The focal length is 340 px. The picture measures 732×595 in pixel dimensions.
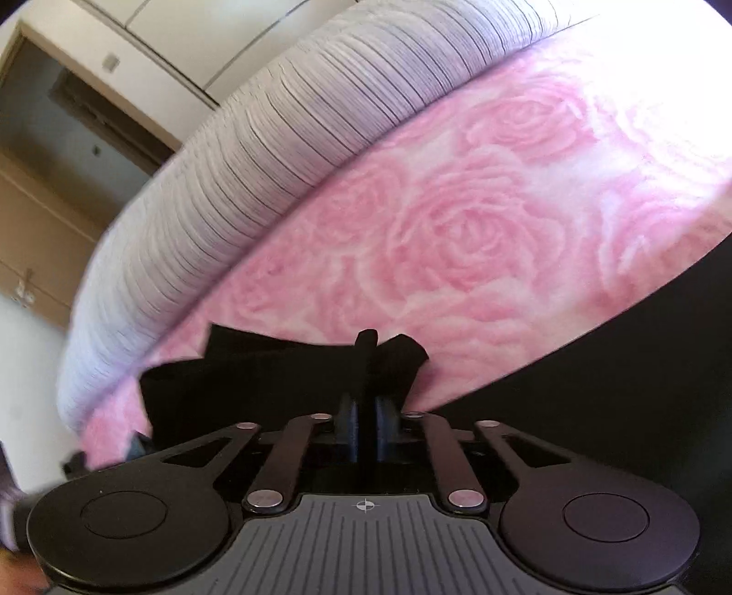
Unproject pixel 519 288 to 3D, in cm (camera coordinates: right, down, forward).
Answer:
(6.9, -0.5, 14.1)

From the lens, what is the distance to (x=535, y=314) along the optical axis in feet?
0.43

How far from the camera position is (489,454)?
7.2 centimetres

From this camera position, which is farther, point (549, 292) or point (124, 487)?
point (549, 292)

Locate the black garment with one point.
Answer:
(596, 395)

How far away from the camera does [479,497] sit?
0.05m

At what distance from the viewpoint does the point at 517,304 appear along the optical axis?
13.9 cm

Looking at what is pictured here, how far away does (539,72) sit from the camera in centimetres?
19.8

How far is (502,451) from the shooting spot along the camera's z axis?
0.226ft

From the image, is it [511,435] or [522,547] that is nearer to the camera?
[522,547]

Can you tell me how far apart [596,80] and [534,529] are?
0.26 metres

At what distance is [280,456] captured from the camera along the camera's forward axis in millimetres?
69

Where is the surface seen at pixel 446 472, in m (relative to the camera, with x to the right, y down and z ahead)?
(0.017, 0.036, 0.063)

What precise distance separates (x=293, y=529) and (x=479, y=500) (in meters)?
0.03

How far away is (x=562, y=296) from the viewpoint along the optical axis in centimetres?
12.7

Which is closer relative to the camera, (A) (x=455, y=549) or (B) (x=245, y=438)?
(A) (x=455, y=549)

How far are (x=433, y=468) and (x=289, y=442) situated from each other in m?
0.04

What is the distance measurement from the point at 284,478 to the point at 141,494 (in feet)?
0.10
